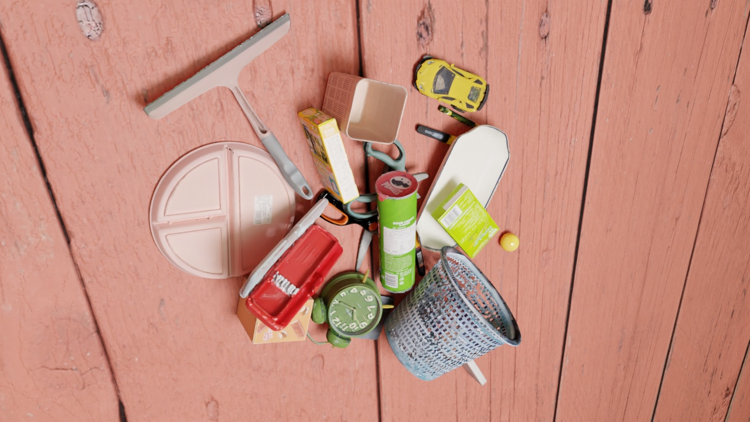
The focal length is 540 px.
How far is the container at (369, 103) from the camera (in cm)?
83.3
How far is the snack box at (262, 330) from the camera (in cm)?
90.2
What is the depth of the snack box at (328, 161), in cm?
85.1
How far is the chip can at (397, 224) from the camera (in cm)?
95.2
